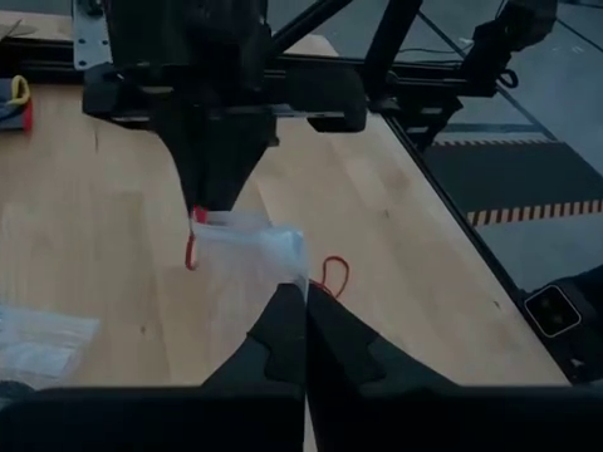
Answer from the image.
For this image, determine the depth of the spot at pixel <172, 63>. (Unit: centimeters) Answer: ~20.0 centimetres
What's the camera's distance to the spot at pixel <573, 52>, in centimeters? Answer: ~349.1 centimetres
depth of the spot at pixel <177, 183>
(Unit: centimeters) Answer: ~44.2 centimetres
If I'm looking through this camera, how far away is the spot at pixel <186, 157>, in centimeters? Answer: ~25.1 centimetres
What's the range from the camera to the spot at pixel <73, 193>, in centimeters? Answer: ~39.3 centimetres
